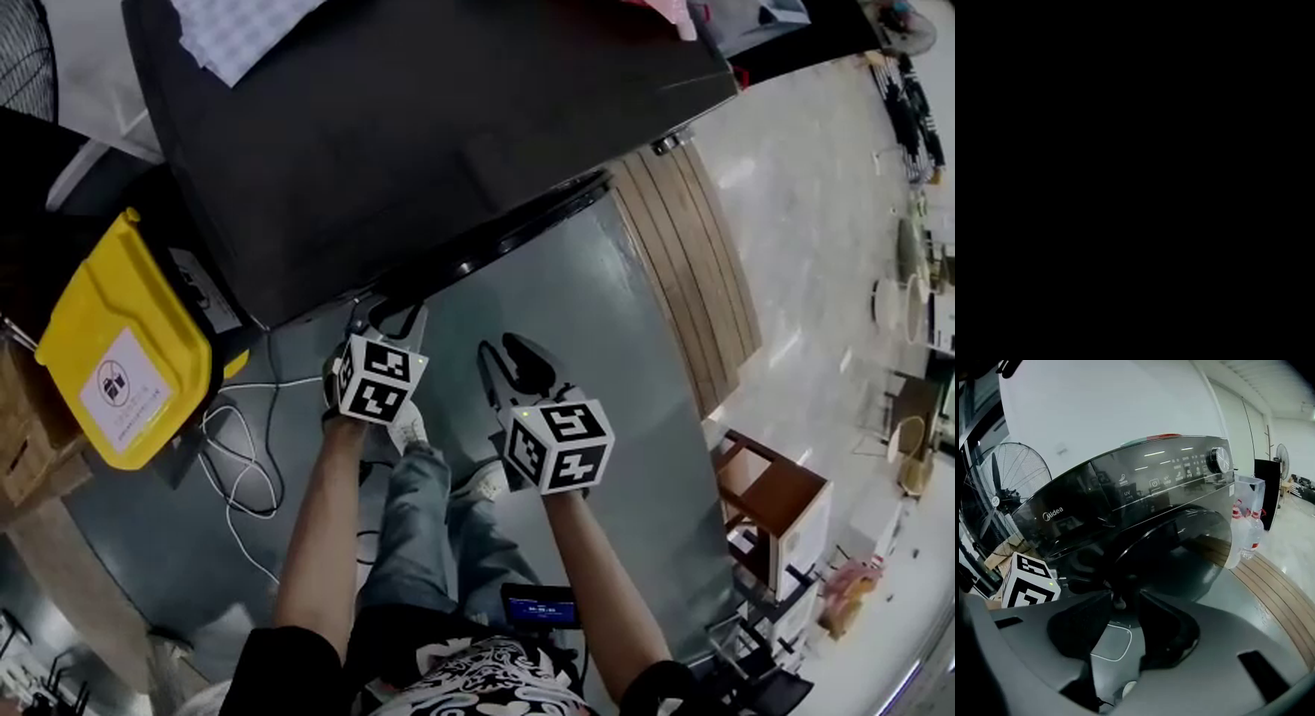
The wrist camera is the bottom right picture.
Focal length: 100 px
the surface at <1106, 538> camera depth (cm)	19.3
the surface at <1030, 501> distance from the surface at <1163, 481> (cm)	23.7
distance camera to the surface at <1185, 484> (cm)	18.7
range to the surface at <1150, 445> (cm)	13.9
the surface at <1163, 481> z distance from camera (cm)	17.2
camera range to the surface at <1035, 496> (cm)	12.2
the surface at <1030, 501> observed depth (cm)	12.3
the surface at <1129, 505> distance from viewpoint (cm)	17.5
